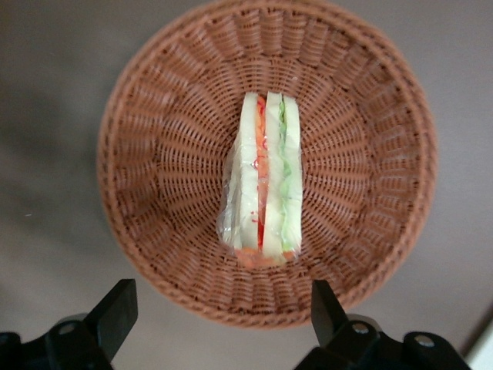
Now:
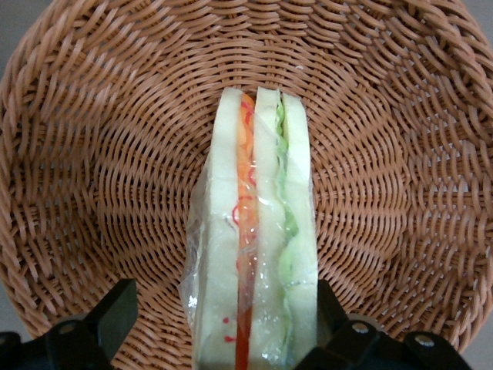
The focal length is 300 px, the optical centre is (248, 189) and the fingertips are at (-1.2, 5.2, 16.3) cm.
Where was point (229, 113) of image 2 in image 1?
[250, 108]
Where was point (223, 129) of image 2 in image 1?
[246, 117]
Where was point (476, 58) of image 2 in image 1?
[401, 74]
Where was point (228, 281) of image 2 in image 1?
[253, 195]
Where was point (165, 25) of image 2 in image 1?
[208, 52]
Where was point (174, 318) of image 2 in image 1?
[209, 251]
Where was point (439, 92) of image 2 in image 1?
[383, 94]
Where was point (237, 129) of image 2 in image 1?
[255, 117]
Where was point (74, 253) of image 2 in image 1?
[145, 202]
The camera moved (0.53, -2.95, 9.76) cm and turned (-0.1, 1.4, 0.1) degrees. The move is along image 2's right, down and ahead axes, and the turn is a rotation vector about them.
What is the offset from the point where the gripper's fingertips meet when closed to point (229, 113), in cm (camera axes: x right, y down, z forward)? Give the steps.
In image 1: (250, 108)
Lens distortion: small
Corrected for the turn = (250, 108) rotated by (0.1, -1.4, -0.1) degrees = (243, 107)
Disparity in x = 243 - 229 = 14 px
Pixels from centre = 243 - 248 = -5 px
Depth = (focal length * move right - pixels from centre * move ahead) / disparity = (300 * 0.53 - (-5) * 9.76) / 14 = (159 - (-48.8)) / 14 = 207.8 / 14 = 14.8 cm
Right of the camera = (x - centre x) * depth / focal length = (229 - 248) * 14.8 / 300 = -0.9 cm
Down from the camera = (y - centre y) * depth / focal length = (113 - 189) * 14.8 / 300 = -3.7 cm
Offset = (right, down, depth) - fingertips = (-0.9, -3.7, 14.8) - (-1.2, 5.2, 16.3) = (0.3, -8.9, -1.5) cm
Is that point where the fingertips would close? no
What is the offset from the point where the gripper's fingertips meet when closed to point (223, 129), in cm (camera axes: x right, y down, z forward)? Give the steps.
In image 1: (246, 117)
Lens distortion: small
Corrected for the turn = (246, 117) rotated by (0.1, -1.4, -0.1) degrees = (239, 116)
Disparity in x = 239 - 223 = 16 px
Pixels from centre = 239 - 248 = -9 px
Depth = (focal length * move right - pixels from centre * move ahead) / disparity = (300 * 0.53 - (-9) * 9.76) / 16 = (159 - (-87.84)) / 16 = 246.84 / 16 = 15.4 cm
Right of the camera = (x - centre x) * depth / focal length = (223 - 248) * 15.4 / 300 = -1.3 cm
Down from the camera = (y - centre y) * depth / focal length = (129 - 189) * 15.4 / 300 = -3.1 cm
Offset = (right, down, depth) - fingertips = (-1.3, -3.1, 15.4) - (-1.2, 5.2, 16.3) = (-0.1, -8.3, -0.9) cm
Is that point where the fingertips would close? no
